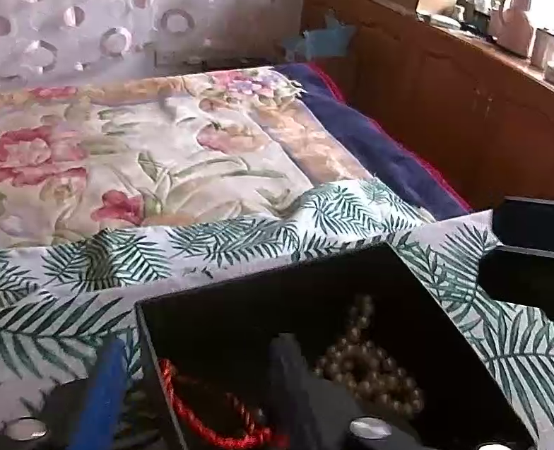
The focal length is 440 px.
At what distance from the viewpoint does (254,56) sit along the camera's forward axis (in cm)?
202.5

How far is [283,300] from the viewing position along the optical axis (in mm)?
197

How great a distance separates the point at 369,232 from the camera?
2.451 ft

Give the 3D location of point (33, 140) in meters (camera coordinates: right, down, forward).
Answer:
(-0.553, -0.202, 0.876)

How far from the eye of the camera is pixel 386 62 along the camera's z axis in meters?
1.67

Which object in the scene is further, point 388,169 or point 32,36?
point 32,36

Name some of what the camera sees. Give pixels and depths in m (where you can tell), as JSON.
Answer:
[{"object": "floral quilt", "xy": [73, 167], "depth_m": 0.804}, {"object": "black open box", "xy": [341, 277], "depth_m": 0.208}, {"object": "pale bead necklace", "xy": [369, 369]}]

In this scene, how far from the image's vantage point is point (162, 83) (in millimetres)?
1184

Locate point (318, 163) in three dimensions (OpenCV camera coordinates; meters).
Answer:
(0.092, -0.133, 0.939)

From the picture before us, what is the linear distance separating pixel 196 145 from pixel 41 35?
3.802ft

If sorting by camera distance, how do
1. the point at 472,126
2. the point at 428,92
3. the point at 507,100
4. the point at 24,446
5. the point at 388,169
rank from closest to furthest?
the point at 24,446 → the point at 388,169 → the point at 507,100 → the point at 472,126 → the point at 428,92

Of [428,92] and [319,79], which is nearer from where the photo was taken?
[319,79]

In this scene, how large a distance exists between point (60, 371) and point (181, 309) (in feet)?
0.26

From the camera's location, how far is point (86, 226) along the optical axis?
0.67m

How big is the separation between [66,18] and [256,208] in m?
1.39

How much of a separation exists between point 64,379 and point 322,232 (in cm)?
55.0

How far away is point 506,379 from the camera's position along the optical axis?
229 millimetres

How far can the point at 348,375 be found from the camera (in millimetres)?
200
